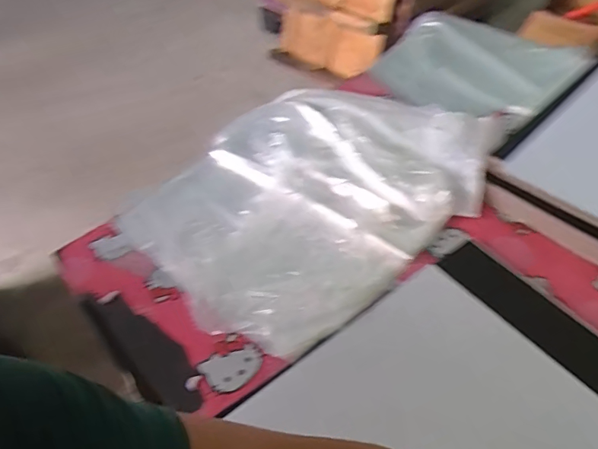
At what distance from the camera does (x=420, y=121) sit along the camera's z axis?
1006 millimetres

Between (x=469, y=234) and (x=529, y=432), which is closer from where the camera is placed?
(x=529, y=432)

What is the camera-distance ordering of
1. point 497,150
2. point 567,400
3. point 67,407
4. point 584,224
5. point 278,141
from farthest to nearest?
1. point 278,141
2. point 497,150
3. point 584,224
4. point 567,400
5. point 67,407

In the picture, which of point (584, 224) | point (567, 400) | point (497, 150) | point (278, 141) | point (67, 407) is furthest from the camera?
point (278, 141)

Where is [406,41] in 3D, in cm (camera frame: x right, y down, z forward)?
(30.2, -51.2, 130.5)

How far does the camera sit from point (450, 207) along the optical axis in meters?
0.81

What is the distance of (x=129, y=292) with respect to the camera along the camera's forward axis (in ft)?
2.45

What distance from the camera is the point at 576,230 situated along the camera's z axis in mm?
781

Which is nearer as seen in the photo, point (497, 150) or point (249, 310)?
point (249, 310)

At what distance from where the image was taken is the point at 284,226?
0.81m

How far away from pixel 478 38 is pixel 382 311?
867 millimetres

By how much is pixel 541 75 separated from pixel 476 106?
0.17 m

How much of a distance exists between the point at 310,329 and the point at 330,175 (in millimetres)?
323

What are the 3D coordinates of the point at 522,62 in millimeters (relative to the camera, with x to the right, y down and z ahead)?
(577, -417, 1203)

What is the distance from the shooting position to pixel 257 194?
0.86 meters

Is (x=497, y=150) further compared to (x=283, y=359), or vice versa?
(x=497, y=150)

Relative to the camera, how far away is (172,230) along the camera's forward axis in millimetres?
821

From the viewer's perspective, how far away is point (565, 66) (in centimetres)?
118.0

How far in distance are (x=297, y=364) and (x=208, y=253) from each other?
25.8 cm

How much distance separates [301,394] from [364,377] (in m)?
0.09

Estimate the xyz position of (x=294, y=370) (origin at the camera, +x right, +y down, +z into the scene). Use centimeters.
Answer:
(-0.6, 19.7, 62.9)

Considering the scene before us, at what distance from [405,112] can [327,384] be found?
2.057ft

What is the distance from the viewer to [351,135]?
0.92 metres
